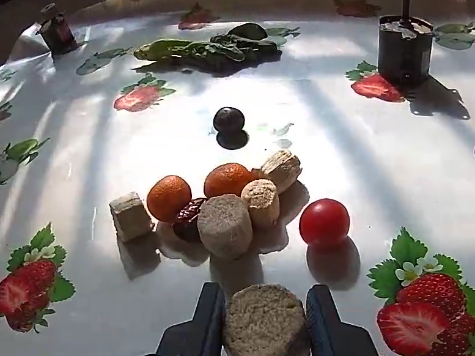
Edge to edge, the small red tomato at pixel x=323, y=225 spans 3 centimetres.
The camera's distance to the small red tomato at pixel x=323, y=225 comes out to 21 centimetres.
